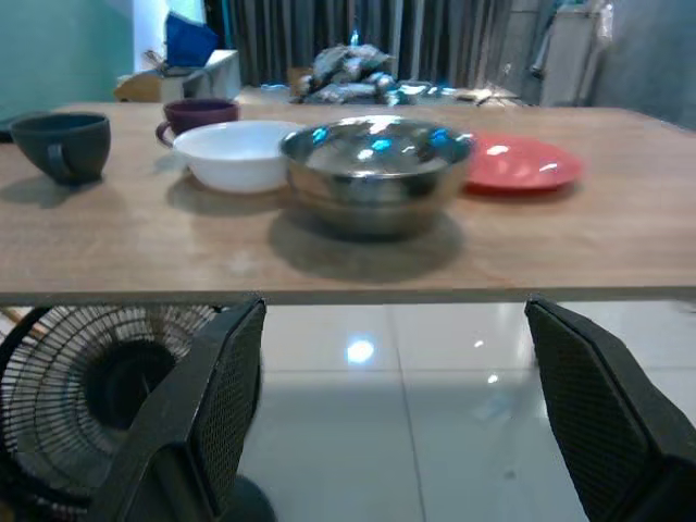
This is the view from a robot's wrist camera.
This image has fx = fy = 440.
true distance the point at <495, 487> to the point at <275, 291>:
32.1 inches
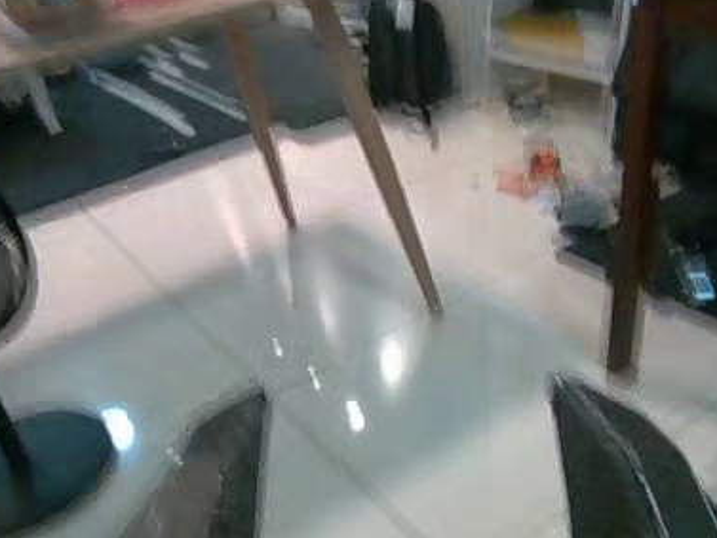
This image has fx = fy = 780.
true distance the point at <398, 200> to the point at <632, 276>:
18.0 inches
